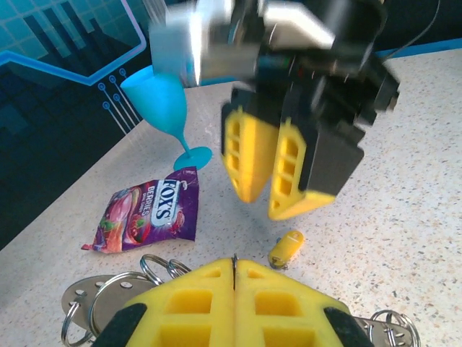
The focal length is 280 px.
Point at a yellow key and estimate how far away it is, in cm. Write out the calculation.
Location: (287, 246)
Opposite edges: (277, 242), (292, 255)
Apparent size = √((292 - 277)² + (255 - 242)²) = 20 px
Physical size ≈ 2.1 cm
Distance = focal length · physical size / apparent size = 280 · 2.1 / 20 = 29.4 cm
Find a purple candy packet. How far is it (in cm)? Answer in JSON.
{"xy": [149, 212], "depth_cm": 38.1}
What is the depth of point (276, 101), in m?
0.19
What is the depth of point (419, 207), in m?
0.28
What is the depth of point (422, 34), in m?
0.55
